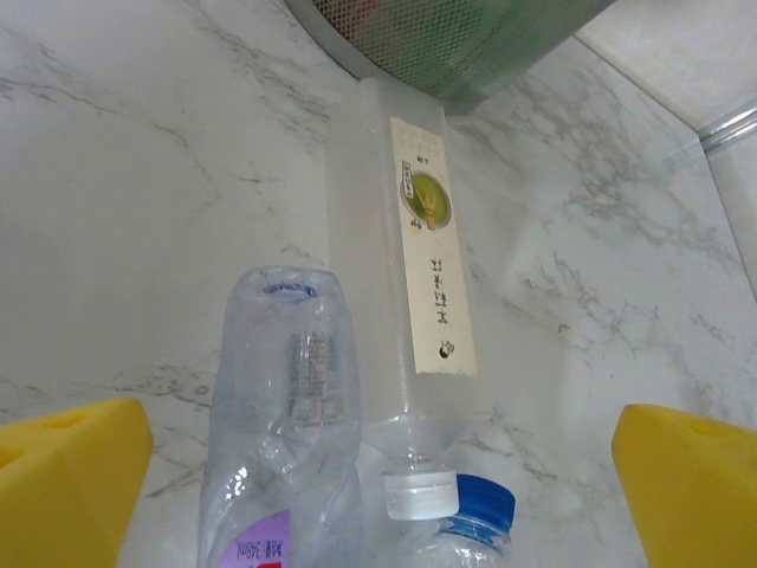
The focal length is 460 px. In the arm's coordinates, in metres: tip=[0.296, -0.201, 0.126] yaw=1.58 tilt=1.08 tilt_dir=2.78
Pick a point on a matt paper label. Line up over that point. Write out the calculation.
Matt paper label: at (432, 250)
Going straight down, the gripper lands at: (241, 454)
Error right in the picture ≈ 0.064 m
Error up in the picture ≈ 0.087 m
Picture right, in the arm's axes = (cos(yaw), sin(yaw)) = (cos(1.58), sin(1.58)) = (-0.009, 1.000)
Picture up, in the arm's axes = (-sin(yaw), cos(yaw)) = (-1.000, -0.009)
Move = error right × picture right + error up × picture up = 0.064 × (-0.009, 1.000) + 0.087 × (-1.000, -0.009) = (-0.088, 0.063) m
Target = tip + move = (0.296, -0.201) + (-0.088, 0.063) = (0.208, -0.138) m
Distance to move = √((-0.088)² + 0.063²) = 0.108 m
Lined up before the move (within 0.02 m)? 0.108 ≥ 0.02, so no
